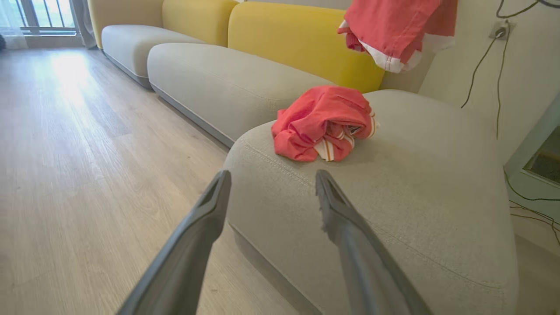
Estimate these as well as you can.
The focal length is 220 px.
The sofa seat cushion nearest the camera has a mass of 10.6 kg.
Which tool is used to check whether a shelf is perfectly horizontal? A spirit level
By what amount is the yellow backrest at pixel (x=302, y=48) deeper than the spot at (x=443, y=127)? ~580 millimetres
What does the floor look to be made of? Light wood or wood-look planks
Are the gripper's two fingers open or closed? The fingers are open, with a gap between them.
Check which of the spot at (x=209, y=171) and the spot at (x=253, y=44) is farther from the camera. the spot at (x=253, y=44)
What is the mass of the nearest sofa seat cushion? 10.6 kg
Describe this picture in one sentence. A two-fingered gripper points toward a long grey and yellow sofa with a crumpled red cloth on its seat and another piece of red fabric above it.
